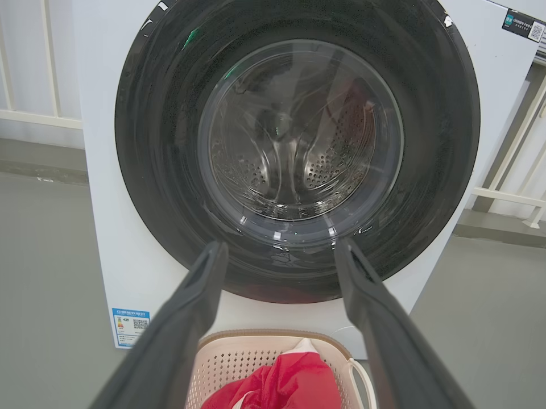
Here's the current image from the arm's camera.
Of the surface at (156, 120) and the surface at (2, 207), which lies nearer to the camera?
the surface at (156, 120)
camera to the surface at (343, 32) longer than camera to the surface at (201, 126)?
no
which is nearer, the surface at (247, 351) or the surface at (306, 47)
the surface at (306, 47)
